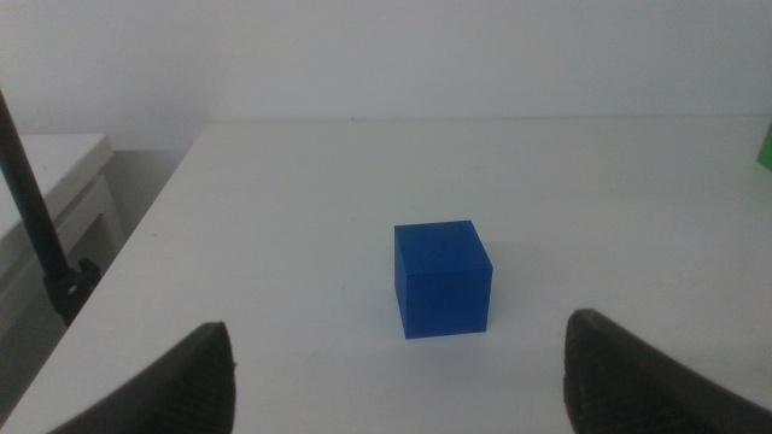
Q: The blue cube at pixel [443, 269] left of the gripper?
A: Nope.
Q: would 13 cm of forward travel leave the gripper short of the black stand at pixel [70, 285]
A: Yep.
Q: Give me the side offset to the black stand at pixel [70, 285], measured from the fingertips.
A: Left by 27.0 cm.
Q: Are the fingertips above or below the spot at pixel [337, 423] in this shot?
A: Above.
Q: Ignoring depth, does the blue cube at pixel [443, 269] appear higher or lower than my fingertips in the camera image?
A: Higher.
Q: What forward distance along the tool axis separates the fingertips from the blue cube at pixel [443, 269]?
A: Approx. 17.7 cm.
